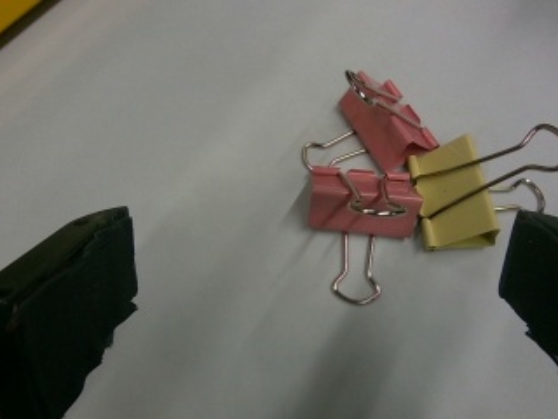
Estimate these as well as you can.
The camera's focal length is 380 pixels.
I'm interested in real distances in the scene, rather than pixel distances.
> Q: distance between the spot at pixel column 227, row 301 and the spot at pixel column 30, row 23?
194 mm
> Which would the camera see as farther away: the spot at pixel column 457, row 318 or the spot at pixel column 30, row 23?
the spot at pixel column 30, row 23
> Say the depth of the spot at pixel column 135, row 379.
139 mm
